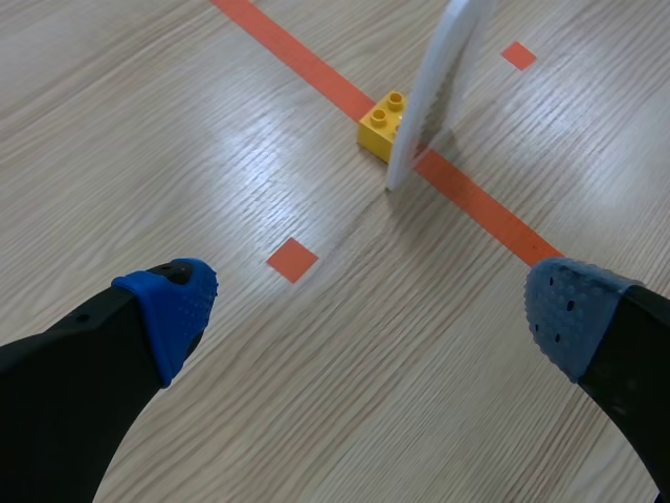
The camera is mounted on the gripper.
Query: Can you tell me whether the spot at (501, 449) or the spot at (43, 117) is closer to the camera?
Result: The spot at (501, 449).
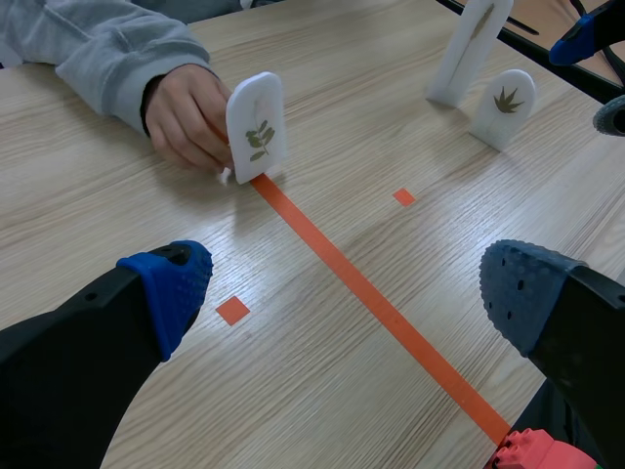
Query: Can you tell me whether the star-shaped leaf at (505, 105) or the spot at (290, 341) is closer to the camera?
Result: The spot at (290, 341).
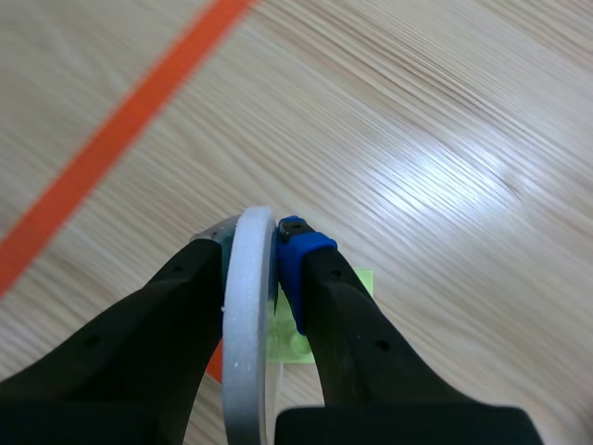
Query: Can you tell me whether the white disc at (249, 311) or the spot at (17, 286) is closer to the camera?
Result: The white disc at (249, 311).
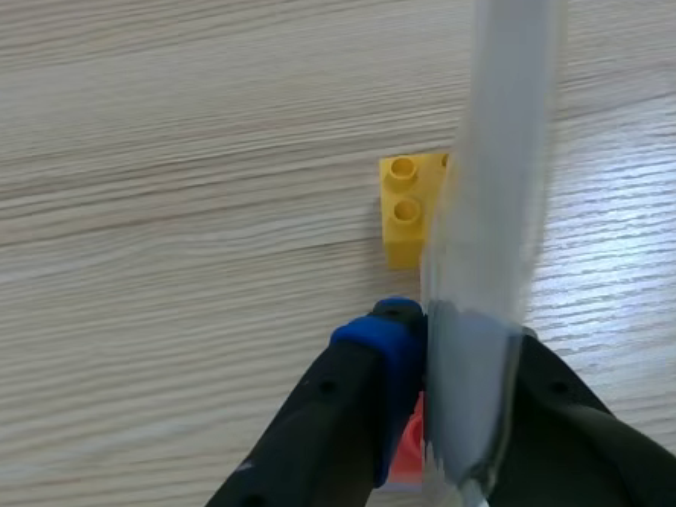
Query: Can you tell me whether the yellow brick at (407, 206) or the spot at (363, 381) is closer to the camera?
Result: The spot at (363, 381).
